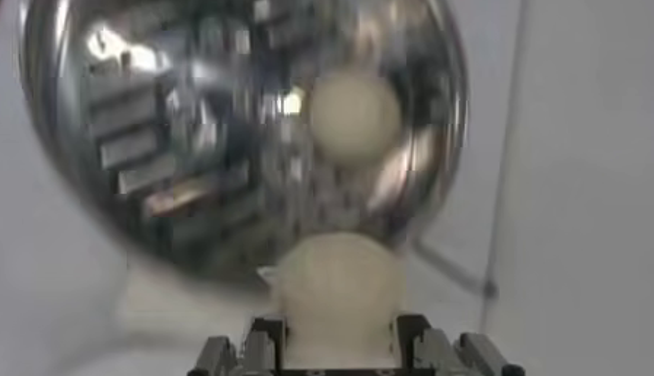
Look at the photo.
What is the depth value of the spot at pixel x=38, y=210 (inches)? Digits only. 17.7
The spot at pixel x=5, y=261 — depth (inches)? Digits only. 17.1
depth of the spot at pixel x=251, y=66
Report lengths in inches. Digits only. 15.1
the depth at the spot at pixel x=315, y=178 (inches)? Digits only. 15.3
